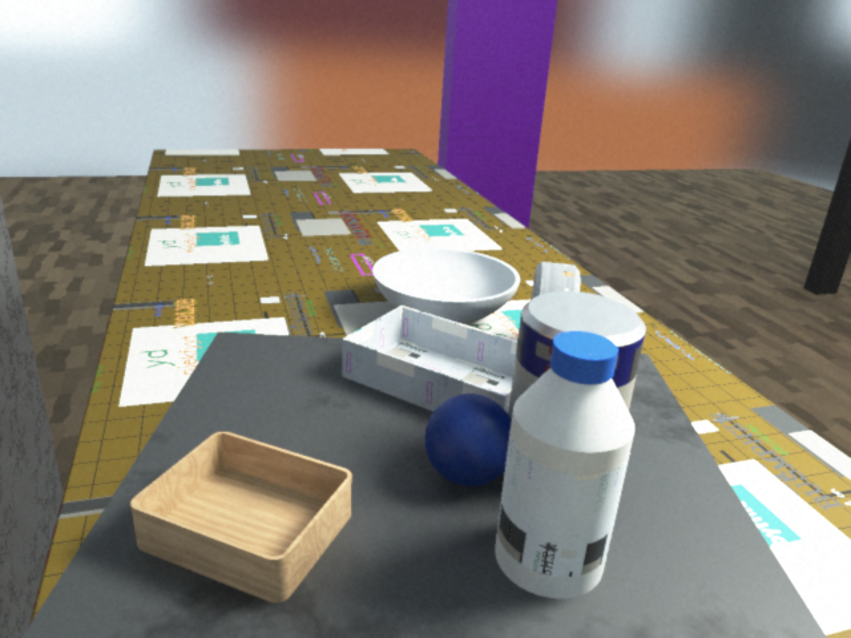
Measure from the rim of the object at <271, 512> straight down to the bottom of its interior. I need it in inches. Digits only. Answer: 1.0
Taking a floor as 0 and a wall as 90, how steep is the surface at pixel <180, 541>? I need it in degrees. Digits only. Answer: 90
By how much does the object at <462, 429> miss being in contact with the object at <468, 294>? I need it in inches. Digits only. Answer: 6.0
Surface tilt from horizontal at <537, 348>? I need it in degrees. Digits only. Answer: 90
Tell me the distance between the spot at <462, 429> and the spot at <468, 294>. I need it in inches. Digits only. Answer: 12.0
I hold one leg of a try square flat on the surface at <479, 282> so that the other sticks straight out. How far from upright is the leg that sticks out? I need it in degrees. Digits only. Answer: 46
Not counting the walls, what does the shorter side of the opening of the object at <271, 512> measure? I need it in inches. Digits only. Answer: 2.9
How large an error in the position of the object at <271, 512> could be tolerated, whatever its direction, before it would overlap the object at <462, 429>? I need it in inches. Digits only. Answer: 2.0
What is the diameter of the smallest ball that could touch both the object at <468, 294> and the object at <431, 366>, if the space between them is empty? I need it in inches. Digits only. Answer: 0.2
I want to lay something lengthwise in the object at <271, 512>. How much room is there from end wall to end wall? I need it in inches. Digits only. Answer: 3.6
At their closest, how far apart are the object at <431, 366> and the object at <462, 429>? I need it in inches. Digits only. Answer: 1.0
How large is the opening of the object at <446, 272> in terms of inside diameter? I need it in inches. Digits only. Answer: 5.2
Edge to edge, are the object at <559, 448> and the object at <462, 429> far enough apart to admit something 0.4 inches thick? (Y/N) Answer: Y.
